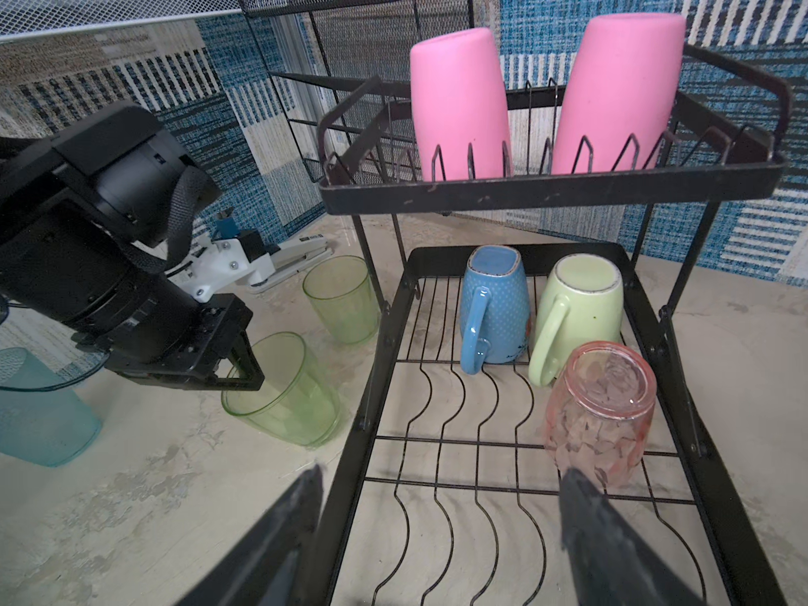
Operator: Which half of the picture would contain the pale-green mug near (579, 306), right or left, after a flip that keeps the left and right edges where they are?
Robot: right
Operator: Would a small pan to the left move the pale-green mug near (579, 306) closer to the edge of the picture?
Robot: yes
